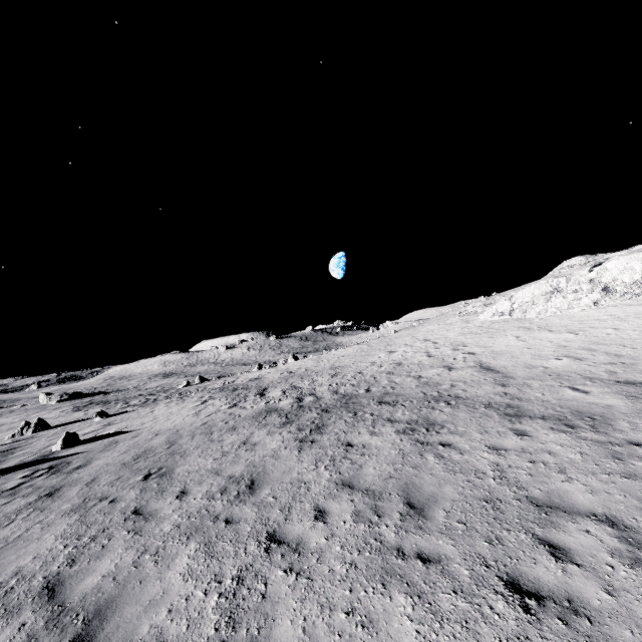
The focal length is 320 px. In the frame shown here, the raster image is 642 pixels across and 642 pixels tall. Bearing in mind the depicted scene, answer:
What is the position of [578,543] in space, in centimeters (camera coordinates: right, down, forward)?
(408, 352, 509)

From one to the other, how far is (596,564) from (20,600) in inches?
372

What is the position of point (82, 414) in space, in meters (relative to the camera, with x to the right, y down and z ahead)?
(-25.86, 10.18, 34.84)

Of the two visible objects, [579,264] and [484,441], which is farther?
[579,264]

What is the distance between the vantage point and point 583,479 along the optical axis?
21.2 feet

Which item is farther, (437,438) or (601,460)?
(437,438)

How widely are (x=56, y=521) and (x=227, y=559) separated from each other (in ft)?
18.0

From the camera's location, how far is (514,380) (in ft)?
41.9

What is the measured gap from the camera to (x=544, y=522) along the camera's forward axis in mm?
5625

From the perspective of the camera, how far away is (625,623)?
152 inches

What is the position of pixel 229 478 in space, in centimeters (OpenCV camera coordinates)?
(-256, 441, 896)

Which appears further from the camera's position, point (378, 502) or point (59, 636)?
point (378, 502)

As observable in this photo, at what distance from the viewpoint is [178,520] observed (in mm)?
7324

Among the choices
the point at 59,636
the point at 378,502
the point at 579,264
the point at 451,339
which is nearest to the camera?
the point at 59,636

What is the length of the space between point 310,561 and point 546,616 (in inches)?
134

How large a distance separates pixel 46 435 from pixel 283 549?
25.8 metres

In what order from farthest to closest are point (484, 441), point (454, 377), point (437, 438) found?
point (454, 377)
point (437, 438)
point (484, 441)

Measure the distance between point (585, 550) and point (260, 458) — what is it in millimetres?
7848

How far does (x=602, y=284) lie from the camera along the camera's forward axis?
61.7 ft

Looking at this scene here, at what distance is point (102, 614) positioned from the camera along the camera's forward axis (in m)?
5.10

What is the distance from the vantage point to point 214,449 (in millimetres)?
11570

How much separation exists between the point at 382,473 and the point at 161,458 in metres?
8.24

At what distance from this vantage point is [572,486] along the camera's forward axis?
20.9 ft
